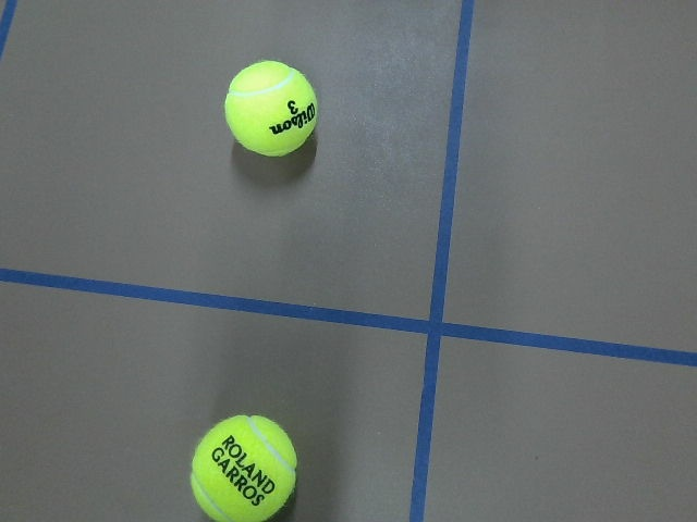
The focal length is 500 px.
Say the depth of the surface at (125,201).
About 41 cm

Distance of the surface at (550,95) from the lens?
About 42 cm

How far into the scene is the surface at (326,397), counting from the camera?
About 38 cm

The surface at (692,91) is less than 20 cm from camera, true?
No

